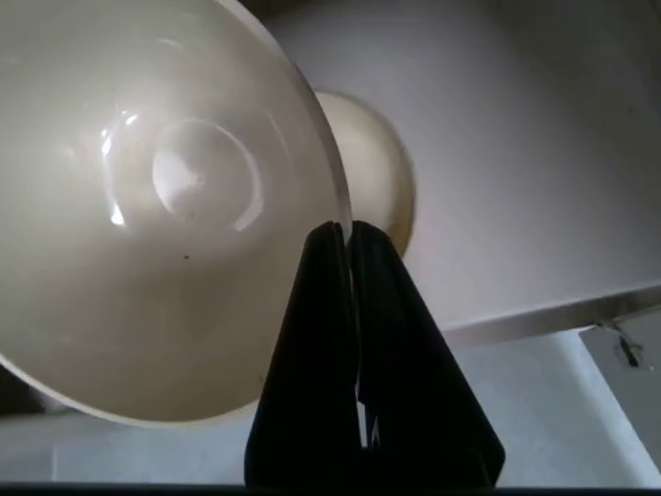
(1) For this image, determine the depth of the point at (534,467).
Solution: Estimated at 55.4 centimeters.
(2) In this picture, how far from the camera is the point at (3,70)?
Solution: About 15.3 centimeters.
(3) Distance from camera: which is greater, the point at (548,429) or the point at (157,192)?
Solution: I think the point at (548,429).
(4) Estimate the camera's range to the point at (610,234).
Solution: Looks like 23.2 centimeters.
